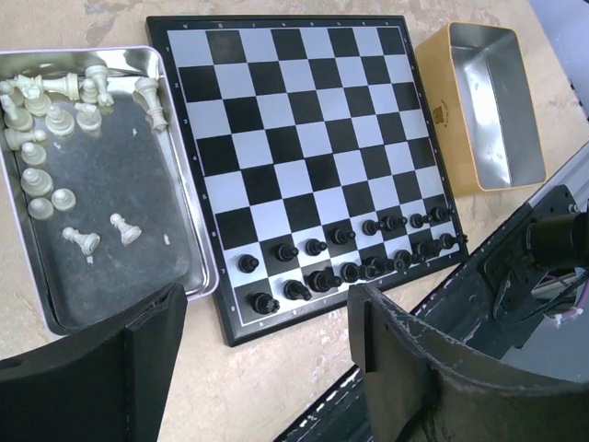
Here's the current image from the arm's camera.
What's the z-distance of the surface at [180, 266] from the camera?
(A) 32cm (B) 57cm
(A) 32cm
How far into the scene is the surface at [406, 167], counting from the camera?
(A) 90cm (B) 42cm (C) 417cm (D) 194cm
(B) 42cm
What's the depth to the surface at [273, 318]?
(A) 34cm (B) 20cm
(A) 34cm
